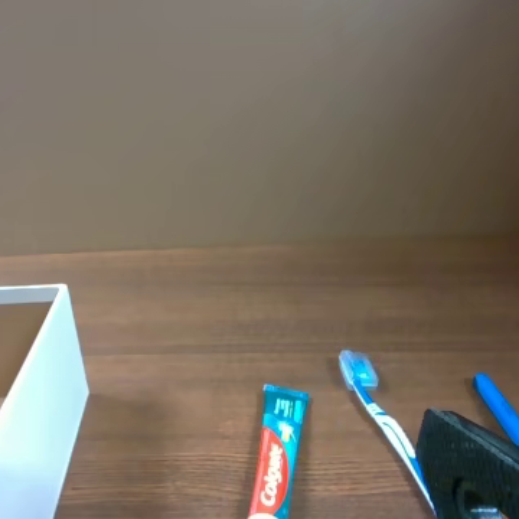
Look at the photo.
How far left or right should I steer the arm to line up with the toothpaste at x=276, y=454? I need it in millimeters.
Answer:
43 mm right
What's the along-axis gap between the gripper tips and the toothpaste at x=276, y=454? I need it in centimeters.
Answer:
About 14.5 cm
